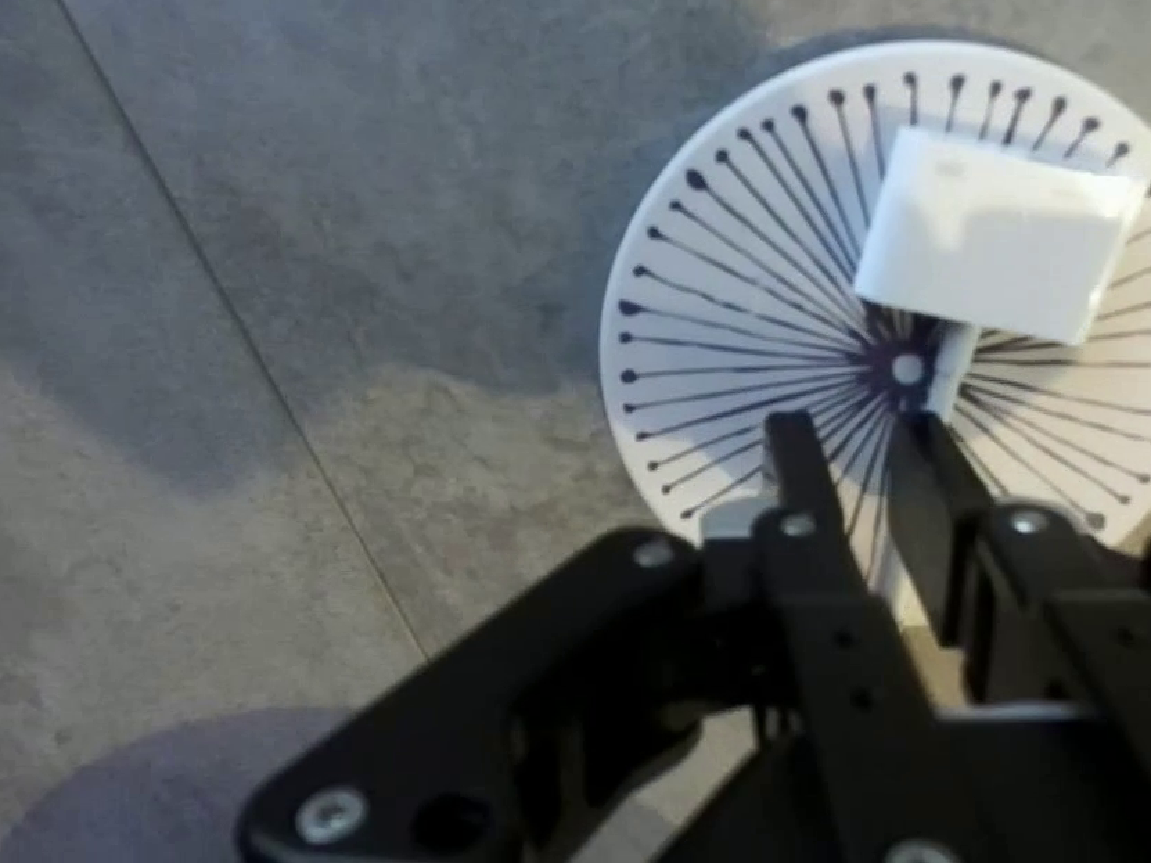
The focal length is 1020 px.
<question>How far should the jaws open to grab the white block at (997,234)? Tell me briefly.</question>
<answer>It measures about 1 inch.</answer>
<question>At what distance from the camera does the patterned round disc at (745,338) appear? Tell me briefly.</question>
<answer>Close to 7 inches.</answer>
